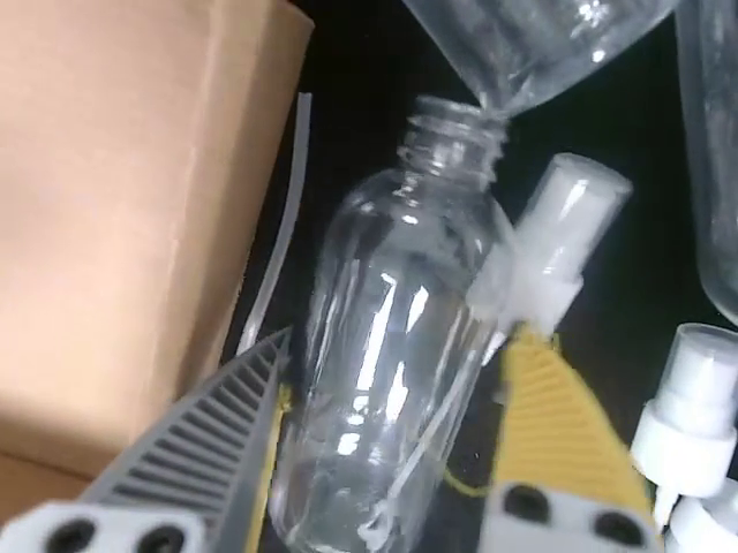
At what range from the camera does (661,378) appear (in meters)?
0.145

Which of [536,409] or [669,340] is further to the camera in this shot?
[669,340]

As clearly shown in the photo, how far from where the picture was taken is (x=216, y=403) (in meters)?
0.100

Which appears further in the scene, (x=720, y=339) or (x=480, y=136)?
(x=720, y=339)

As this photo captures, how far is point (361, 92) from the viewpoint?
12.6cm

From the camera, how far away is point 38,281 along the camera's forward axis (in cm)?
15.3

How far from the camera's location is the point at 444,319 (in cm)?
9.8

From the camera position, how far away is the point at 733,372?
12.7cm

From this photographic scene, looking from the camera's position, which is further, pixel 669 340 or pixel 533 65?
pixel 669 340

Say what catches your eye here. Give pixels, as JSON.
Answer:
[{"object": "cardboard box", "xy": [117, 207]}, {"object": "clear uncapped bottle", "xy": [386, 381]}]

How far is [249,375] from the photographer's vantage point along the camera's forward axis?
0.108 metres

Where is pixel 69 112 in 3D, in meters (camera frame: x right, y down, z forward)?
(-0.073, -0.040, 0.134)

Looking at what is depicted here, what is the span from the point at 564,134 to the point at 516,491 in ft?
0.272

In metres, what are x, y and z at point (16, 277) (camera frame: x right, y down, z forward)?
(-0.099, 0.002, 0.153)

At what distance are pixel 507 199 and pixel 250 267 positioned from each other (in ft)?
0.229

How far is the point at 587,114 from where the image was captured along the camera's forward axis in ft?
0.400

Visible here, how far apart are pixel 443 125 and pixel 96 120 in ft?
0.292

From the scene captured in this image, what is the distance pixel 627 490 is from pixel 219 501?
2.47 inches
